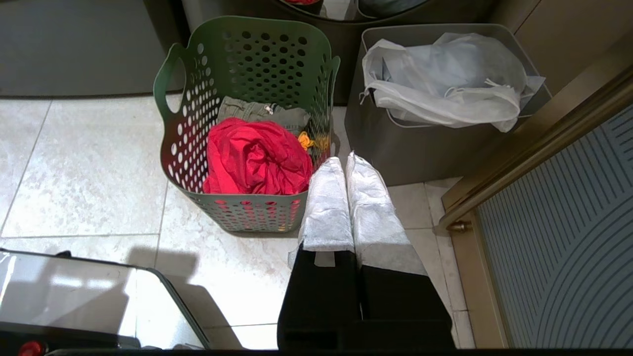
lens-to-pink-red garment @ column 254, row 158 distance	25.5 in.
depth reading for the grey bin @ column 435, row 123	22.7 in.
viewer distance to the point at column 19, row 172	29.9 in.
point-to-point distance the yellow-orange cloth @ column 306, row 140–the grey bin @ column 435, row 123	11.8 in.
the yellow-orange cloth @ column 306, row 140 observed depth	29.7 in.
the point at column 304, row 100 distance from viewpoint	31.7 in.
camera-to-point at column 405, row 63 distance	23.4 in.
the dark green laundry basket @ column 248, row 114 depth value	29.9 in.
